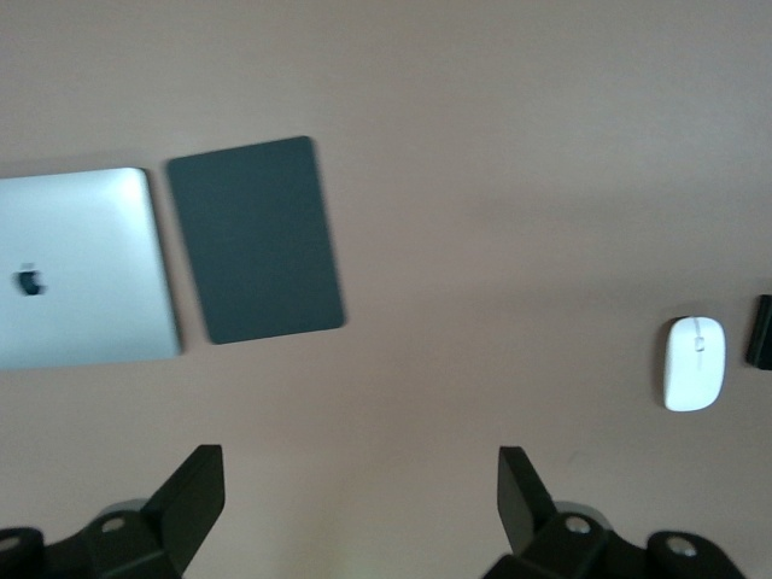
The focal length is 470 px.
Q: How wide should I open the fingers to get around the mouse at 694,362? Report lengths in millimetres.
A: That'd be about 63 millimetres.
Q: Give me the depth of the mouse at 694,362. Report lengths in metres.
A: About 0.505 metres from the camera.
